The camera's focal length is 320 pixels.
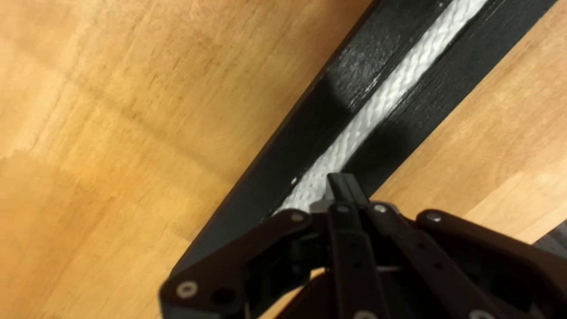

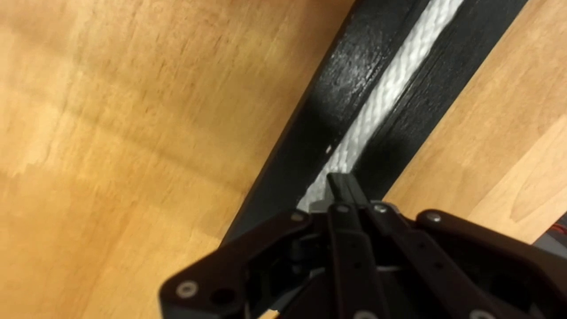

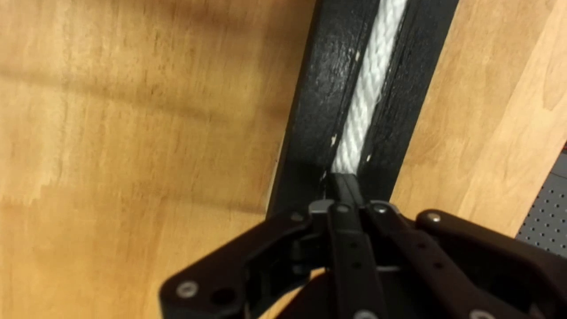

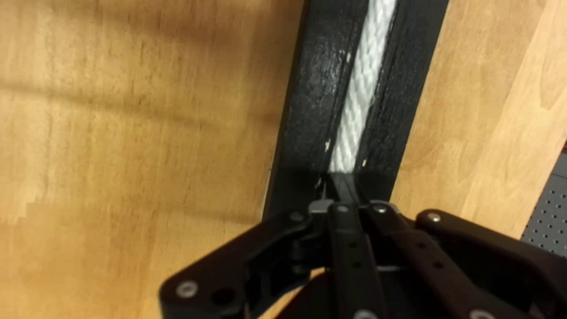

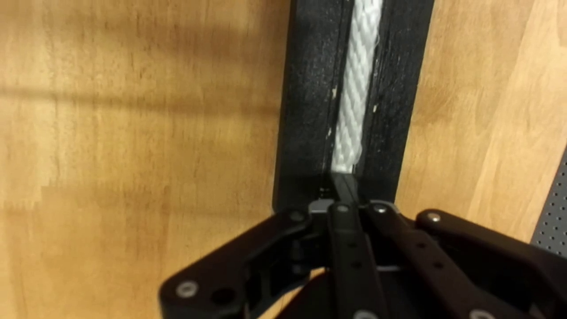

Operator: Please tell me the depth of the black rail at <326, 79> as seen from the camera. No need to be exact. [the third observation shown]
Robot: 16 cm
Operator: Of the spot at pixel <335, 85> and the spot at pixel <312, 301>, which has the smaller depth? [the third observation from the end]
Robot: the spot at pixel <312, 301>
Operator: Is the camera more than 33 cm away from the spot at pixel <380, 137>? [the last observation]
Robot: no
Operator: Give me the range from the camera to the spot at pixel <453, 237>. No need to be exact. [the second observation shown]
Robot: 11 cm
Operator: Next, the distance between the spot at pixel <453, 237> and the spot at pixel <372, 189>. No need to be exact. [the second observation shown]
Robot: 7 cm
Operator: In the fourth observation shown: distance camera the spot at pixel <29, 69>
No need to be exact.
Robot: 18 cm
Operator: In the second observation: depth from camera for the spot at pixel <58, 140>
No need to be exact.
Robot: 22 cm
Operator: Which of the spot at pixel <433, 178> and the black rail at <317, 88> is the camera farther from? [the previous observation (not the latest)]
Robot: the spot at pixel <433, 178>
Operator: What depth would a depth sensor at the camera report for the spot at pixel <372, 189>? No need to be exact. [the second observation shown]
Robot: 18 cm
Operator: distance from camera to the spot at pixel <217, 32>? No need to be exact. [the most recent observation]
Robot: 19 cm
